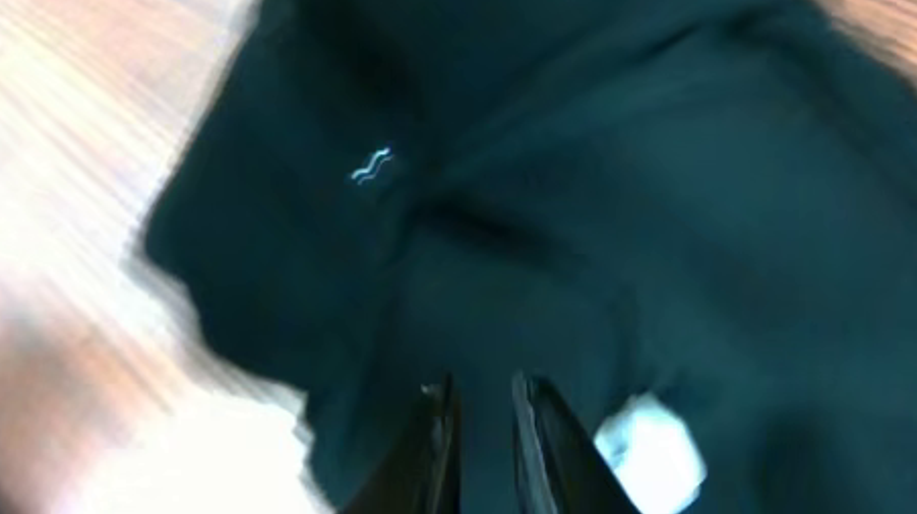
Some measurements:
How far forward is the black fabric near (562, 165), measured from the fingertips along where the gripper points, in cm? 7.9
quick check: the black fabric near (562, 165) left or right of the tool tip right
